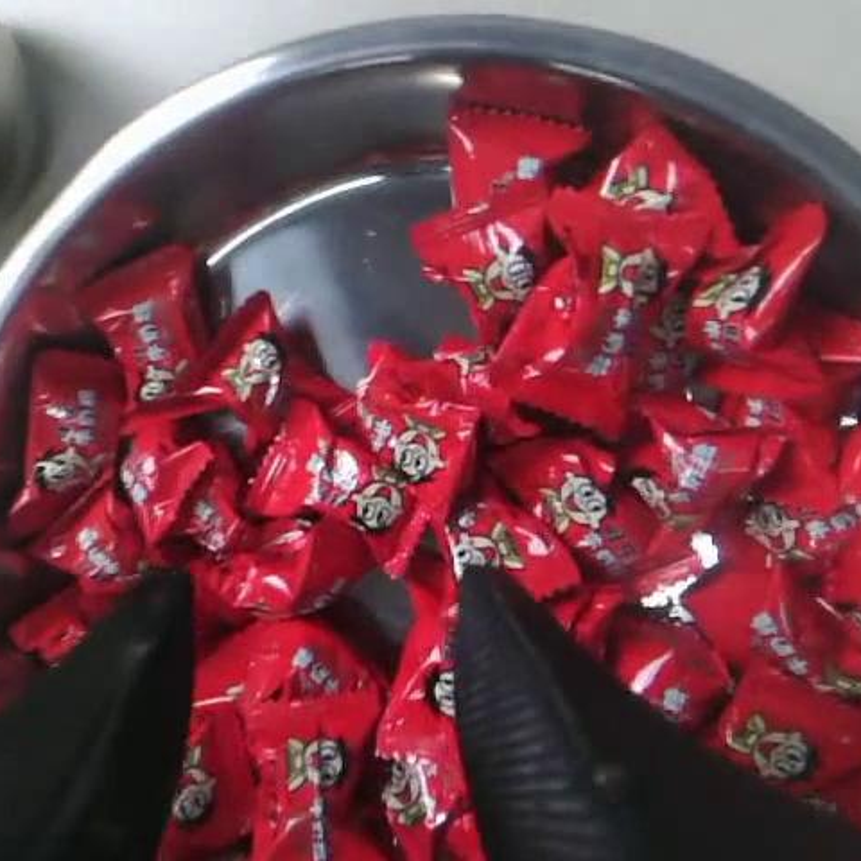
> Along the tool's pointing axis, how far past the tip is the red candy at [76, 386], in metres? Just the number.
0.101
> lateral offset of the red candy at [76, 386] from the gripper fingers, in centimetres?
6.0 to the left
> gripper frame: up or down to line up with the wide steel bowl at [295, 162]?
up
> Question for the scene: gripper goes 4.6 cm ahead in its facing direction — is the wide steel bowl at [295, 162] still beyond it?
Yes.
